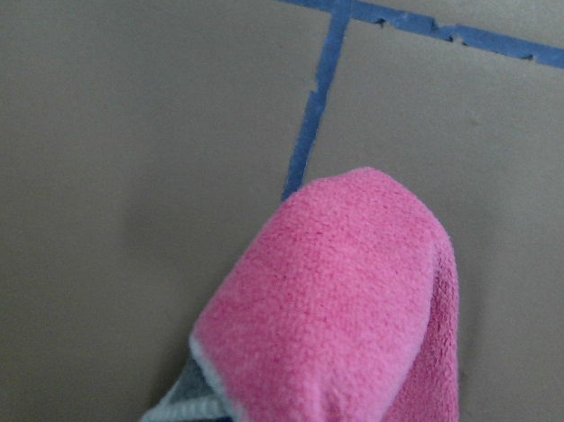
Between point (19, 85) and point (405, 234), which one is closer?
point (405, 234)

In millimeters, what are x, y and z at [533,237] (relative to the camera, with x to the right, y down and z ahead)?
(125, 13, 207)

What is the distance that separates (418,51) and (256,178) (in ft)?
0.35

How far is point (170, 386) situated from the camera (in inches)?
8.69

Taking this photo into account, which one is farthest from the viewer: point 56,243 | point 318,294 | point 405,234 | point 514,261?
point 56,243

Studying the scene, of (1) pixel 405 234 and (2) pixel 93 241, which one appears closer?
(1) pixel 405 234

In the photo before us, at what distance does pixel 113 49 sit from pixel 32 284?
13.7cm

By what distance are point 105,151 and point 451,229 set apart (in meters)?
0.19

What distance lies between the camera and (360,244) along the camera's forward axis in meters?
0.16

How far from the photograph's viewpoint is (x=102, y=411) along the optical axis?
0.22 meters

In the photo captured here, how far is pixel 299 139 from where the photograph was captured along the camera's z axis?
0.22 m

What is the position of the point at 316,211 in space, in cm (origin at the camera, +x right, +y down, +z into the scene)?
(1.4, 0.0, 16.6)

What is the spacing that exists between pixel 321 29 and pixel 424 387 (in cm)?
18.7

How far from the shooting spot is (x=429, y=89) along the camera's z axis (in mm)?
214

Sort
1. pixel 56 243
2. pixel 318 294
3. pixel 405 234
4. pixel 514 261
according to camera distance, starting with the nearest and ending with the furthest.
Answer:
pixel 318 294 → pixel 405 234 → pixel 514 261 → pixel 56 243

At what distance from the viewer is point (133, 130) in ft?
0.74

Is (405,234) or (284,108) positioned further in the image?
(284,108)

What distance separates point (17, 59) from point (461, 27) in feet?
0.79

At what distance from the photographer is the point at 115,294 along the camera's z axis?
0.736ft

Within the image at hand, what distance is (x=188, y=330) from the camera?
22.0 centimetres

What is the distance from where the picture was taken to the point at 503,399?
20.6 cm

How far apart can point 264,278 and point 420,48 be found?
0.15 meters

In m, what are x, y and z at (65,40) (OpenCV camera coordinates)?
(-0.121, -0.095, 0.232)
